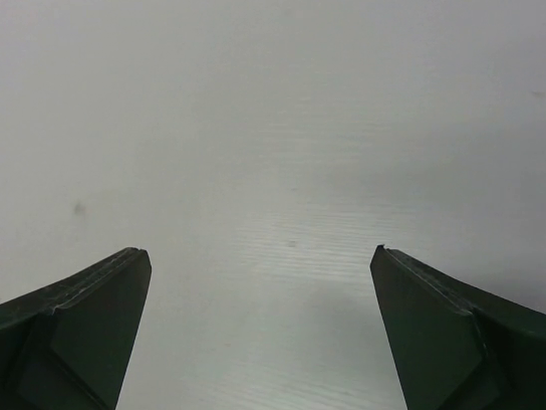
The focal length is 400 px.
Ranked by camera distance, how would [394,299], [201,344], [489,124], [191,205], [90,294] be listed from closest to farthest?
[90,294] → [394,299] → [489,124] → [201,344] → [191,205]

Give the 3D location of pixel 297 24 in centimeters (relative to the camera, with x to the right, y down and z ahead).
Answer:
(1.8, -13.3, 29.1)

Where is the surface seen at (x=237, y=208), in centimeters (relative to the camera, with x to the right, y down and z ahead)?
(-2.6, 0.2, 28.4)

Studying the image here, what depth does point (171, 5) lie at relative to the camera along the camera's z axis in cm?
34.4

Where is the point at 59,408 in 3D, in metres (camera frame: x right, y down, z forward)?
(-0.049, 0.047, 0.089)

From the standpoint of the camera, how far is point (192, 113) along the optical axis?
0.31 m

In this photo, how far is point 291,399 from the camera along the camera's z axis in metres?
0.25

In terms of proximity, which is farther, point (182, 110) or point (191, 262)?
point (182, 110)

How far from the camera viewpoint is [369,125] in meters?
0.26

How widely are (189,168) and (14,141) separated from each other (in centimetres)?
22.4

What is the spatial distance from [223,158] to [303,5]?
0.420 ft

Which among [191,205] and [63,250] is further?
[63,250]

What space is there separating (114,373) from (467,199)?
0.20 meters

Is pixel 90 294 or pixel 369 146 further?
pixel 369 146

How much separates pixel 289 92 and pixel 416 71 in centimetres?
8.5

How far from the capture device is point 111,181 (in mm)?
334

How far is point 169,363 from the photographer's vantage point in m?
0.28

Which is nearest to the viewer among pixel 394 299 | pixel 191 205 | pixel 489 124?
pixel 394 299

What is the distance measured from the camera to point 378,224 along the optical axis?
0.24 meters

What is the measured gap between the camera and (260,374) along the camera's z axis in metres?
0.26

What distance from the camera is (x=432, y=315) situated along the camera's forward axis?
3.97 inches

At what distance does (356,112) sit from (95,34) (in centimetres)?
27.6

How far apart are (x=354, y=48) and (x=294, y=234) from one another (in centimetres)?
13.3
